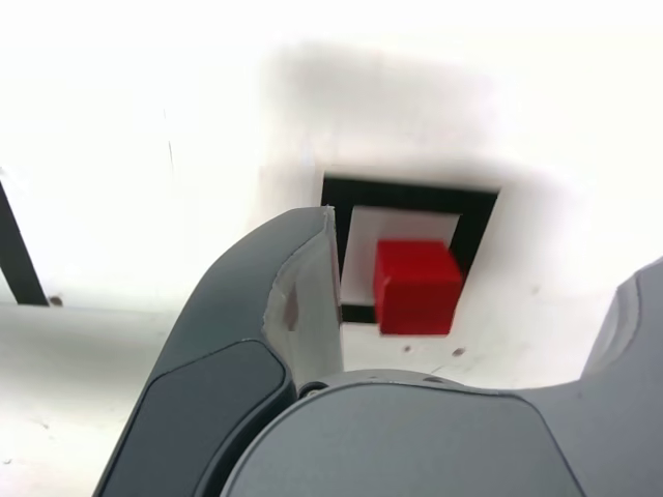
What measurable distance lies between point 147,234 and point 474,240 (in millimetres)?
192

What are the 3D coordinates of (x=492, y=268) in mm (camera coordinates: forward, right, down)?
(252, 103, 12)

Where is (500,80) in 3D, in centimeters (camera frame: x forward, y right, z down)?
(19.0, 8.2, -8.0)

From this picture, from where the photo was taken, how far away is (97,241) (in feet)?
0.771

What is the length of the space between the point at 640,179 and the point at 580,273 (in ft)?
0.216

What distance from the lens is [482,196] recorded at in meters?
0.224

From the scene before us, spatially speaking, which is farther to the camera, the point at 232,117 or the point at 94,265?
the point at 94,265

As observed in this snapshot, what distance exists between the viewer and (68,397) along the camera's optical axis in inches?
12.40

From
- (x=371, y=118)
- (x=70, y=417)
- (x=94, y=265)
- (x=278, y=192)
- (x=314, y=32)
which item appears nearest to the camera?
(x=314, y=32)

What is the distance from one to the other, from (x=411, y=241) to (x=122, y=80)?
170 mm

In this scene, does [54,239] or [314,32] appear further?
[54,239]

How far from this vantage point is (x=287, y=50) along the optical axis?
0.181 metres

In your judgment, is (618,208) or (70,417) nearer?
(618,208)

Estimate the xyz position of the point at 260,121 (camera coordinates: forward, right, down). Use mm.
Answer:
(199, -33, -63)

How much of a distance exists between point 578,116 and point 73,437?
1.443 ft

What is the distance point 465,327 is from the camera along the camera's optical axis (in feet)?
0.921

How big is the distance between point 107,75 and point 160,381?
171mm

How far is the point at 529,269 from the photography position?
25.4cm

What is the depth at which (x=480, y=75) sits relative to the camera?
18.9 cm

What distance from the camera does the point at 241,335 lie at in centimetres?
7.6

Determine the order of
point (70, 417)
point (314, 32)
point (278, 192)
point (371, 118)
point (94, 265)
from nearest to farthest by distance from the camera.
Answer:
point (314, 32)
point (371, 118)
point (278, 192)
point (94, 265)
point (70, 417)

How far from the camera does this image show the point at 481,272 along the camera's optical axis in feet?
0.833

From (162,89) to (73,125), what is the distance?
5.0 centimetres
